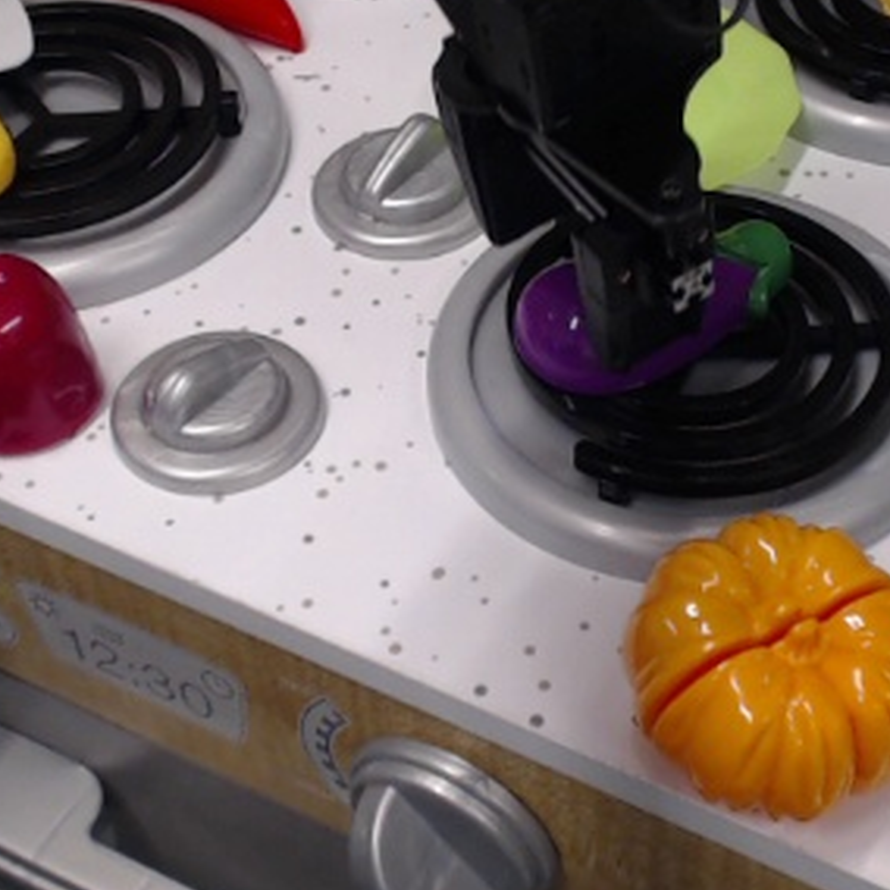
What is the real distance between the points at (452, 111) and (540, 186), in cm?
3.6
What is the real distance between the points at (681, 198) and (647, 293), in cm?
2.9
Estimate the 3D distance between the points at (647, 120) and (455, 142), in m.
0.07
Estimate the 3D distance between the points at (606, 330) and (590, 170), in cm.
4.3
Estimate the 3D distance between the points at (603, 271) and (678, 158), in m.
0.03
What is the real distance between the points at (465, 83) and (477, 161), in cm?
2.1
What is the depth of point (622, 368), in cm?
43.0
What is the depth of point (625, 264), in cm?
39.7
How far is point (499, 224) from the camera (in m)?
0.47
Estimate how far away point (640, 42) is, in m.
0.40
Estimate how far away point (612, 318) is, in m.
0.41
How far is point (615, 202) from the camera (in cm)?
41.4
